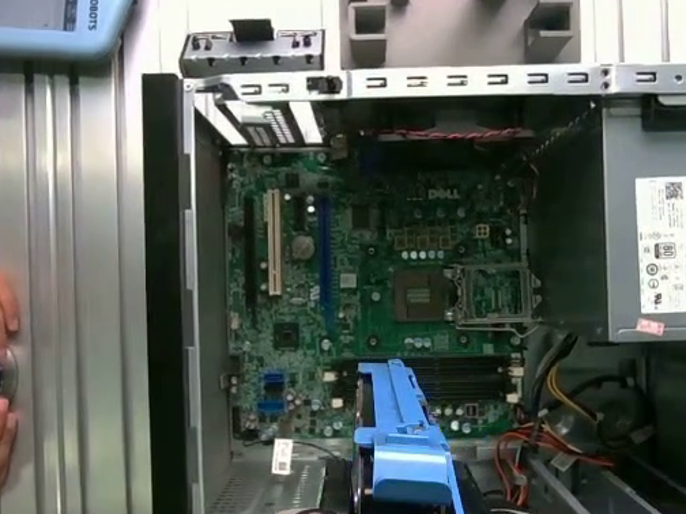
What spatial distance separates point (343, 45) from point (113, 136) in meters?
0.215

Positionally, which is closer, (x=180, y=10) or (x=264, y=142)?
(x=264, y=142)

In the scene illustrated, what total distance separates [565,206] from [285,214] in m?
0.217

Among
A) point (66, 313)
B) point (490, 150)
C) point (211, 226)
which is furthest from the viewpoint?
point (66, 313)

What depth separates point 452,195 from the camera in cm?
44.5

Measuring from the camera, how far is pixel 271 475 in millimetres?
415

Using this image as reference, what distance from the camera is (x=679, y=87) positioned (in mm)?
288

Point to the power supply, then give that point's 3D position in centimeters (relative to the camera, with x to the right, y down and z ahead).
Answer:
(670, 244), at (18.7, -0.7, 29.9)

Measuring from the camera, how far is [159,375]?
29.3 cm

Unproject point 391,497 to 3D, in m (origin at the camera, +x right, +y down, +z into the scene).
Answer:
(0.011, 0.054, 0.118)

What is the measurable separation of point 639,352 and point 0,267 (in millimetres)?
557

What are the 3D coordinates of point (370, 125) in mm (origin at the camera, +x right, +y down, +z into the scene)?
(17, -80, 332)

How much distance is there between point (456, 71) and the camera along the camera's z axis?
294mm

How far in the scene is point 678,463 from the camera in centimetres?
39.2

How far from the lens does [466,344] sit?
1.442 feet

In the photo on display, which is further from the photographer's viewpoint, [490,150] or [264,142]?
[264,142]

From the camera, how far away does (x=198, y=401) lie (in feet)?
0.976

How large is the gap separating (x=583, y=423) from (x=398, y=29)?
1.215ft
